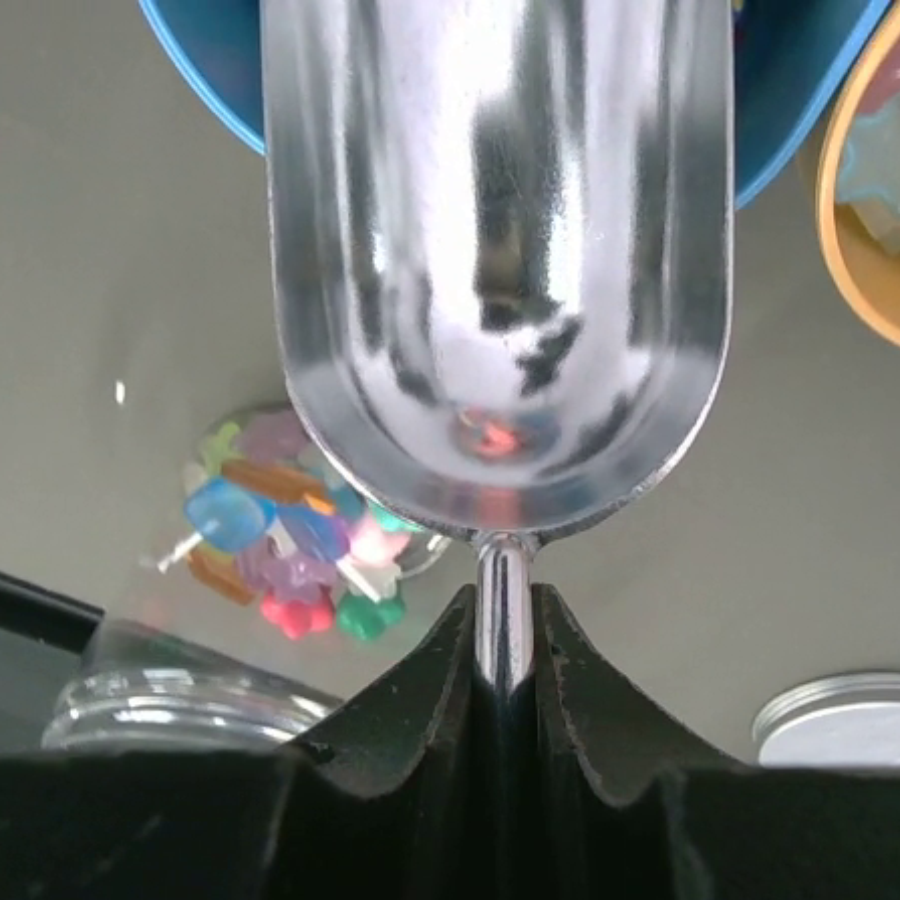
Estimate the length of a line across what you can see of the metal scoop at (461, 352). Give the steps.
Actual span ≈ 6.1 cm
Edges: (282, 352), (723, 352)
Span in the image = 723 − 282 = 441 px
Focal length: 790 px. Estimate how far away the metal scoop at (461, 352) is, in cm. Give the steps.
Depth = focal length × actual span ÷ span in the image = 790 × 6.1 ÷ 441 = 10.9 cm
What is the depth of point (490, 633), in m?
0.11
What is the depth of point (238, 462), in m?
0.21
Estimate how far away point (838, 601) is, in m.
0.27
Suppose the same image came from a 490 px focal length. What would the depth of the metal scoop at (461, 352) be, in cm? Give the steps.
Depth = focal length × actual span ÷ span in the image = 490 × 6.1 ÷ 441 = 6.8 cm
